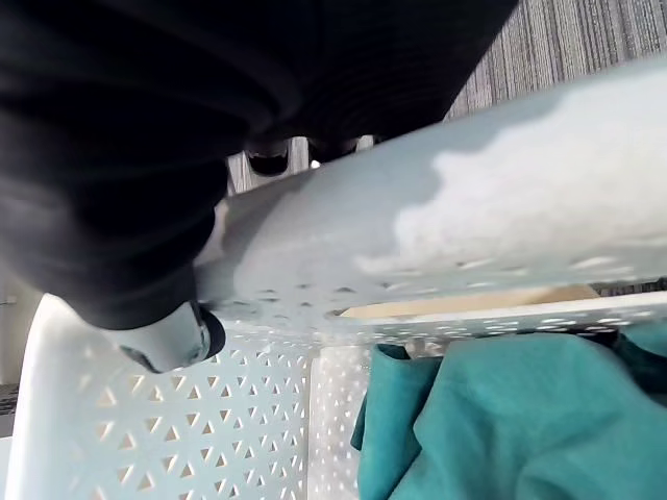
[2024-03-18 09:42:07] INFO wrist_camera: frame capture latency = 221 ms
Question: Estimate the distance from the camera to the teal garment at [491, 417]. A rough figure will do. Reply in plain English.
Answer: It's about 150 mm away.

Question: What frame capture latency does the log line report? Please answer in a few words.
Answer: 221 ms

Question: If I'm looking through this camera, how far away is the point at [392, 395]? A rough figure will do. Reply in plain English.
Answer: The depth is 168 mm.

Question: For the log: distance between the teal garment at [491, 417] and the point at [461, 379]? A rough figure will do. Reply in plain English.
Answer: Somewhere around 20 mm.

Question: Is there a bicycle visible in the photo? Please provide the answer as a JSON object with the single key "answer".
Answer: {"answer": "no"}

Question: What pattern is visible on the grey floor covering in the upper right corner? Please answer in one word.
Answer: Stripes

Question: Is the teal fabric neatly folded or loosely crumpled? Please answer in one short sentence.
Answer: The teal fabric is loosely crumpled.

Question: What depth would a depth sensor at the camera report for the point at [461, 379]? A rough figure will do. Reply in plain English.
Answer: I'd say 158 mm.

